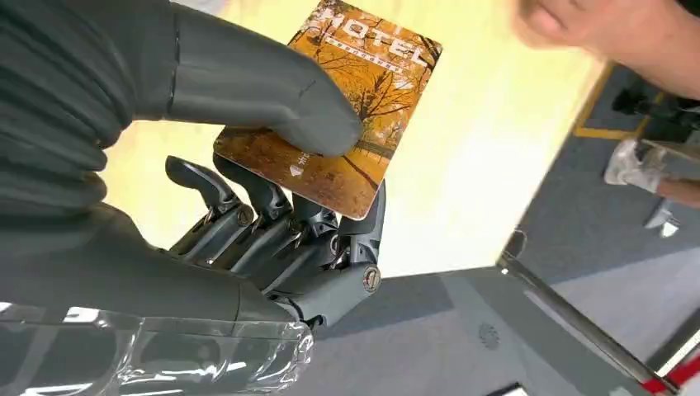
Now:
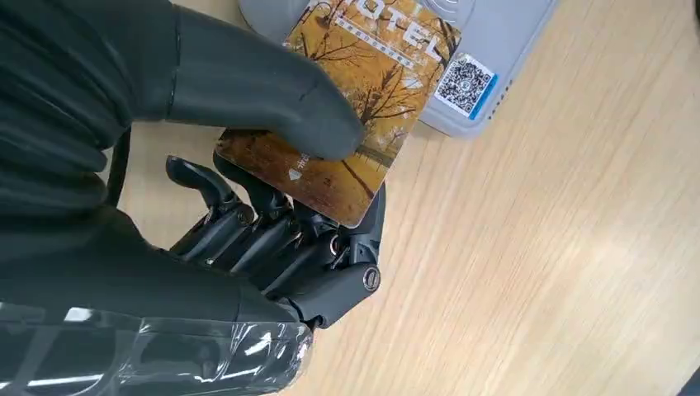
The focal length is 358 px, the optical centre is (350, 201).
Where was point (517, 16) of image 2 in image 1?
out of view
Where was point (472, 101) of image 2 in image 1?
out of view
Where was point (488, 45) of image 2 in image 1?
out of view
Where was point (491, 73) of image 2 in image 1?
out of view
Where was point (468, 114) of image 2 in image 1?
out of view
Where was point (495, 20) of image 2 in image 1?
out of view
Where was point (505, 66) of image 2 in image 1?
out of view
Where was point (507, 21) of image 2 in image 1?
out of view
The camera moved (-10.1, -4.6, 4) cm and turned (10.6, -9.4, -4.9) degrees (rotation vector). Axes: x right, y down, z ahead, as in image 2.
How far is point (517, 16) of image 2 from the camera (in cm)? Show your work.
Same point in image 1: out of view, so can't triangulate
Estimated depth: about 14.1 cm
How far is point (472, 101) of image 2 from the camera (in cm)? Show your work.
Same point in image 1: out of view, so can't triangulate
Estimated depth: about 15.2 cm
